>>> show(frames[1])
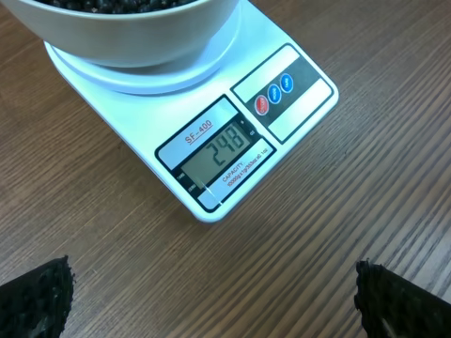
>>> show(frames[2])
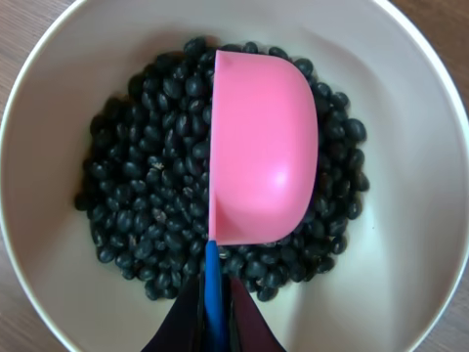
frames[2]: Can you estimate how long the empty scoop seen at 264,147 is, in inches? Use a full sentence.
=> At full length, the empty scoop seen at 264,147 measures close to 2.8 inches.
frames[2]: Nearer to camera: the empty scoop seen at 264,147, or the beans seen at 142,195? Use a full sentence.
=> Comparing how far the empty scoop seen at 264,147 and the beans seen at 142,195 are from the camera, the nearer is the empty scoop.
